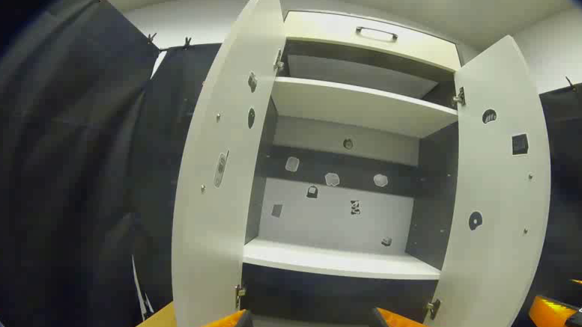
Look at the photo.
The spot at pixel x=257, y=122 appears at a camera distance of 460 millimeters.
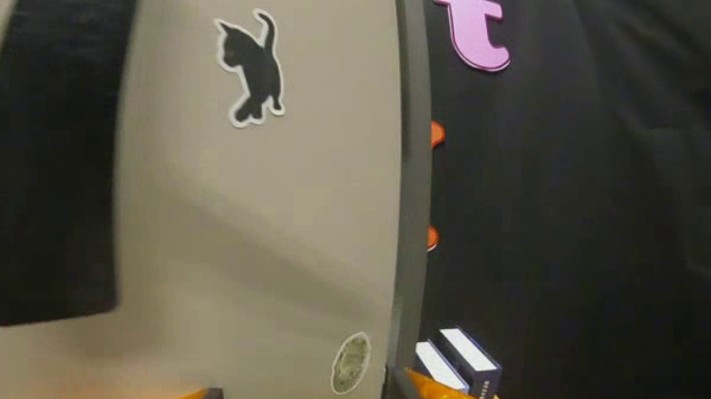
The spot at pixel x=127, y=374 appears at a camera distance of 103 millimeters.
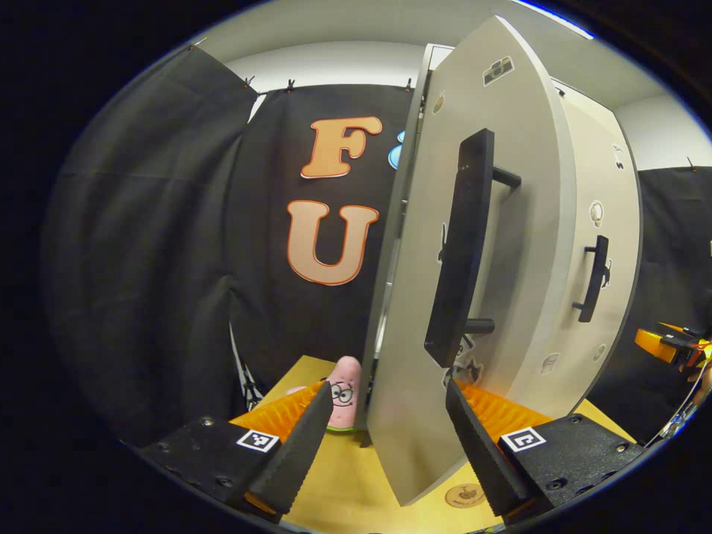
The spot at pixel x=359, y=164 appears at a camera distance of 775 millimeters.
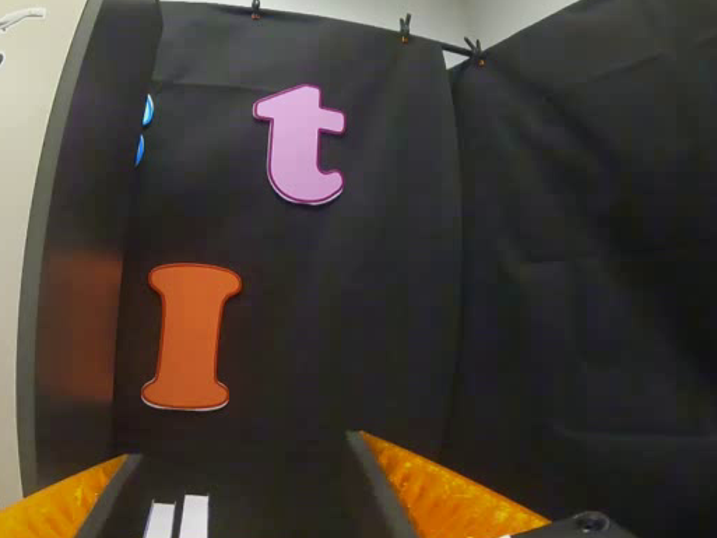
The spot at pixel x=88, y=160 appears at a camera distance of 386 millimeters.
